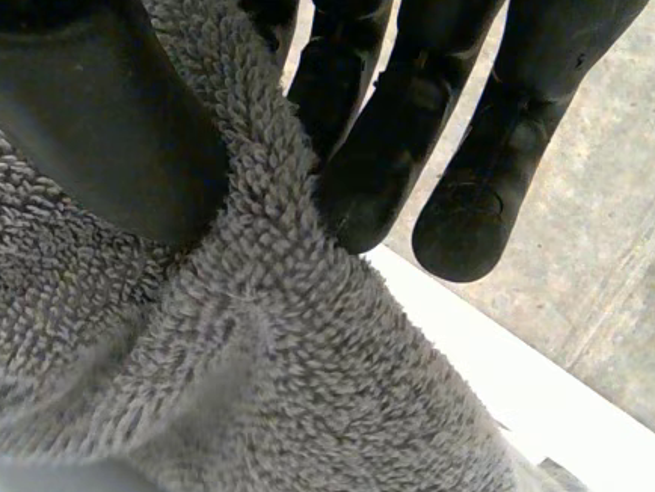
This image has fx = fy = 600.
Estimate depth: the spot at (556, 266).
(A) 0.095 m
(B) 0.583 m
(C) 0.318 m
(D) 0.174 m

B

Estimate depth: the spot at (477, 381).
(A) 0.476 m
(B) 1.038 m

A

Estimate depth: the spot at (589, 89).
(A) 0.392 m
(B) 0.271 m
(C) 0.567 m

C

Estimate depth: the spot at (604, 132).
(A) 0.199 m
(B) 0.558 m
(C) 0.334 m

B

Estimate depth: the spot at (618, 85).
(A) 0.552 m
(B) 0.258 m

A

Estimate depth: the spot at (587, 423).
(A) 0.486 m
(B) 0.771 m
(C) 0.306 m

A

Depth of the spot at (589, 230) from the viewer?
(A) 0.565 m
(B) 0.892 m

A

